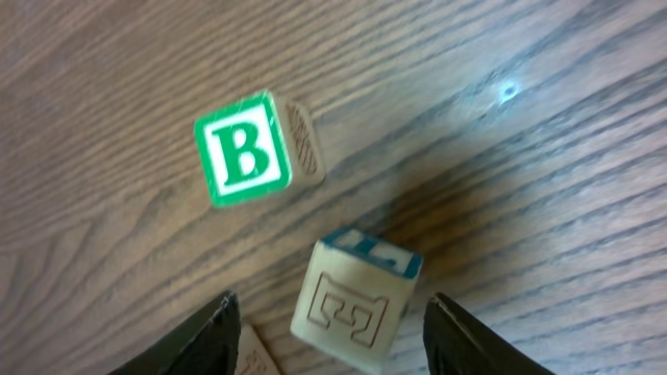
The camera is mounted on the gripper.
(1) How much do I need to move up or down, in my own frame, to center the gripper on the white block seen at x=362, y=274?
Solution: 1.0 cm up.
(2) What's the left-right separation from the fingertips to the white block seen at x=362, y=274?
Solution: 0.9 cm to the right.
